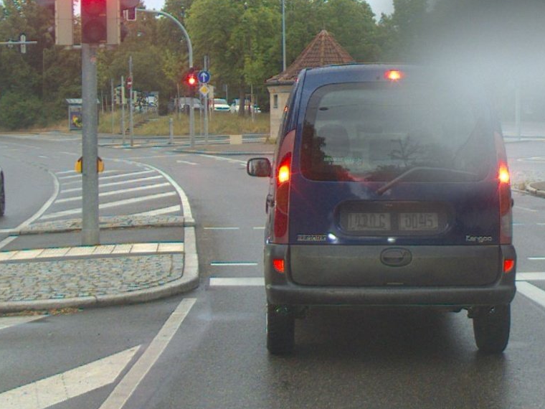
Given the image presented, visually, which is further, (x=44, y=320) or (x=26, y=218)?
(x=26, y=218)

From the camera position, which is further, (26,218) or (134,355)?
(26,218)

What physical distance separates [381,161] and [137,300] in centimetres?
335

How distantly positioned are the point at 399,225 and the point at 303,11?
7318 cm

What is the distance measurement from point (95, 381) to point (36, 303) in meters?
2.74

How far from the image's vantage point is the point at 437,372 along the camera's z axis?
6.97 m

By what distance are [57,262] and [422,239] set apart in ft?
19.2

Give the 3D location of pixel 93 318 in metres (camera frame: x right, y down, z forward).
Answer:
(-1.39, 0.85, 9.34)

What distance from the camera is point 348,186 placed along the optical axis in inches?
278

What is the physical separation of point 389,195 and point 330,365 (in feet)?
3.44

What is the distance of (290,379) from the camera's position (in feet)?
23.1

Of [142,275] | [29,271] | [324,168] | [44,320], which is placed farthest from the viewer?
[29,271]

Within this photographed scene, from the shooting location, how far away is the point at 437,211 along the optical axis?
7103 mm

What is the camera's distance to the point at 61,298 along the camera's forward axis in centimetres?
970

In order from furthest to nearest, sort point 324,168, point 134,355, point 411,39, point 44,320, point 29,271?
point 411,39 > point 29,271 > point 44,320 > point 134,355 > point 324,168

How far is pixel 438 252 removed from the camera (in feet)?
23.1

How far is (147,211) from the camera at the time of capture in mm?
19764

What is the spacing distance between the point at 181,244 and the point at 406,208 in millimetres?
7116

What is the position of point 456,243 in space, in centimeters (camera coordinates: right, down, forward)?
(113, 23, 706)

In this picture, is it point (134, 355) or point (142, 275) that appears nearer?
point (134, 355)

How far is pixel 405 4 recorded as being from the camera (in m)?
76.8

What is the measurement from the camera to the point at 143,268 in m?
11.0

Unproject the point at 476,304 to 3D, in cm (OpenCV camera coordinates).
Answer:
(128, 60, 723)
